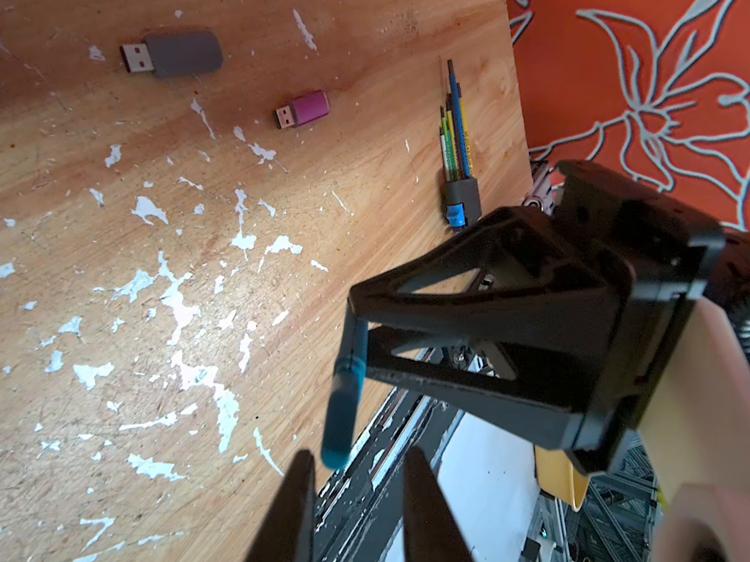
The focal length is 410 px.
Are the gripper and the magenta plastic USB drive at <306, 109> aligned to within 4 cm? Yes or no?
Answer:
no
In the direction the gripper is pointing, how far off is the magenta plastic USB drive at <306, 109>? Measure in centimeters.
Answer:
22.1 cm
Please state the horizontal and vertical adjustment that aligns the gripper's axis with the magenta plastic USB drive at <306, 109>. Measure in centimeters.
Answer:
left 3.6 cm, up 3.8 cm
